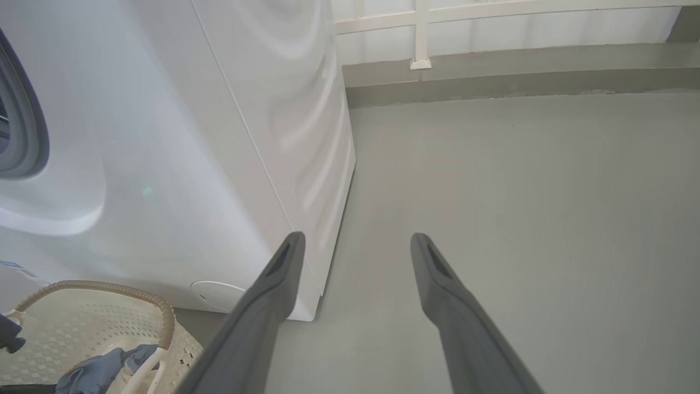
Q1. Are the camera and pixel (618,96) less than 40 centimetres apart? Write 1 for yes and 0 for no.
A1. 0

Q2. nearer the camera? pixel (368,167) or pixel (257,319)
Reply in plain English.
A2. Pixel (257,319) is nearer.

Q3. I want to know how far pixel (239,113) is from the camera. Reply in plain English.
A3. Depth: 21.3 centimetres.

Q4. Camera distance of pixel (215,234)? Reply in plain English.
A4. Pixel (215,234) sits about 25.3 centimetres away.

